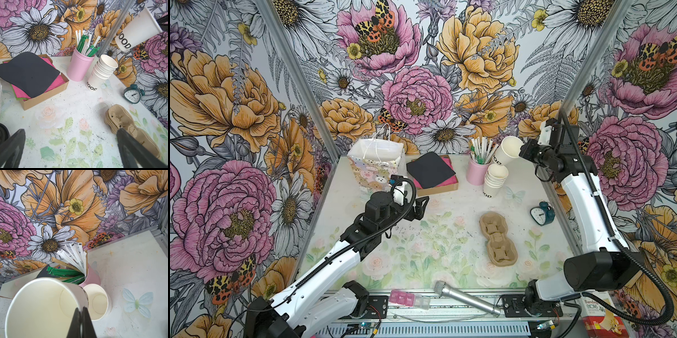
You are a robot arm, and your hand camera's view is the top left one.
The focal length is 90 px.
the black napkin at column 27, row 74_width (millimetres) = 183
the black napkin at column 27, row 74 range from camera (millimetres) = 374
